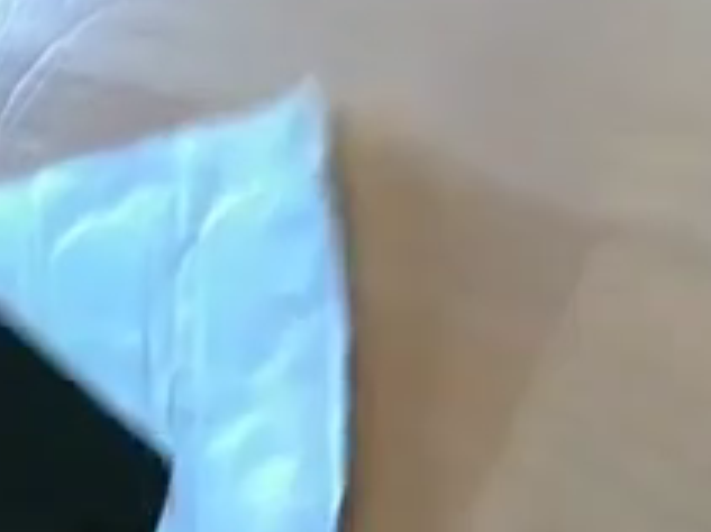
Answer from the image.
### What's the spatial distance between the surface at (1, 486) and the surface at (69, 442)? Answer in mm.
8 mm

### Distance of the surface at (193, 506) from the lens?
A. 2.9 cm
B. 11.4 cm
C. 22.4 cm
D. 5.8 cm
B. 11.4 cm

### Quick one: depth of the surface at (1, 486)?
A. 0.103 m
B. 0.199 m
A. 0.103 m

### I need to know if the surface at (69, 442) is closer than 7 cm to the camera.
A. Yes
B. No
B. No

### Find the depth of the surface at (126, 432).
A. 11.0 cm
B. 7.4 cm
A. 11.0 cm

